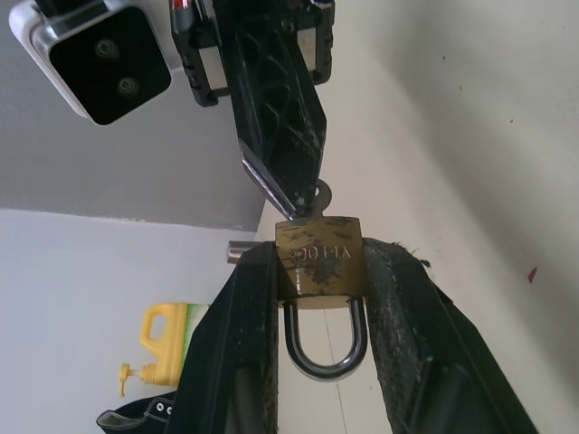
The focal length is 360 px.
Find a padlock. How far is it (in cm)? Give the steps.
Location: (320, 250)
Opposite edges: (320, 217), (325, 380)
Size in the image = sqrt((325 - 320)**2 + (380 - 217)**2) = 163 px
True size ~ 4.2 cm
Distance from the camera = focal length * true size / size in the image = 360 * 4.2 / 163 = 9.3 cm
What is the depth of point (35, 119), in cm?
66.3
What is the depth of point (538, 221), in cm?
14.6
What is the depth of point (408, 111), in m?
0.258
